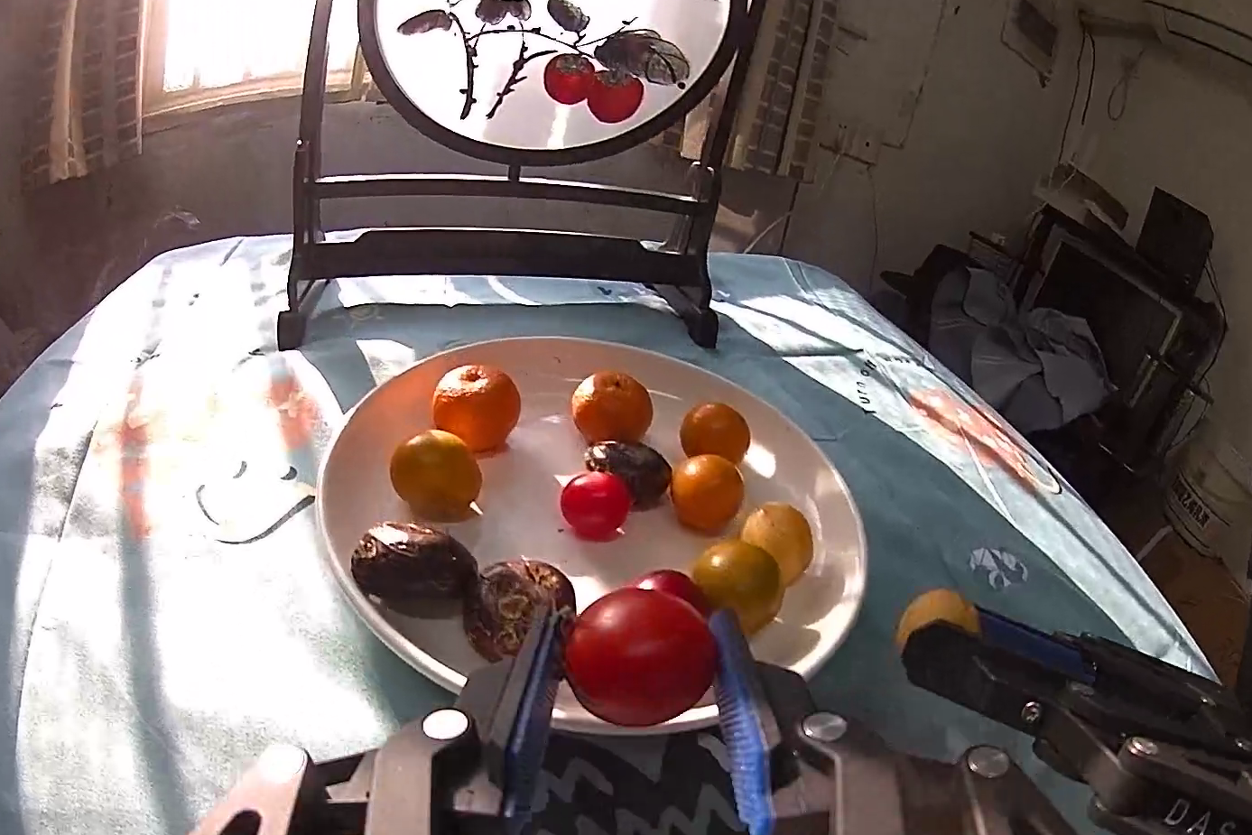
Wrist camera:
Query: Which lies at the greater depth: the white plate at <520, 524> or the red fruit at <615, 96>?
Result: the red fruit
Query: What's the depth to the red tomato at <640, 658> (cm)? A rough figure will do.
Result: 10 centimetres
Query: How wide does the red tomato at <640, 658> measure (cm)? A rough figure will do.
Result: 3 centimetres
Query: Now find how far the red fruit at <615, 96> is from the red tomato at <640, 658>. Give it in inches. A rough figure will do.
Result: 17 inches
